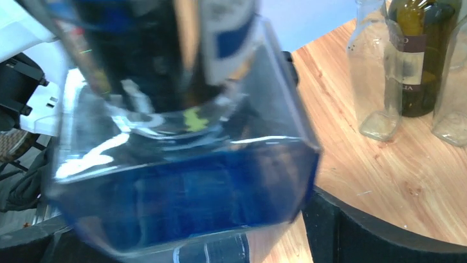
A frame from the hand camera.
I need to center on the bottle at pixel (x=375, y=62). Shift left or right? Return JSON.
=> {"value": "right"}
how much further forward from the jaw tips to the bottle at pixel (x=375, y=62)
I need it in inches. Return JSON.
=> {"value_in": 8.5}
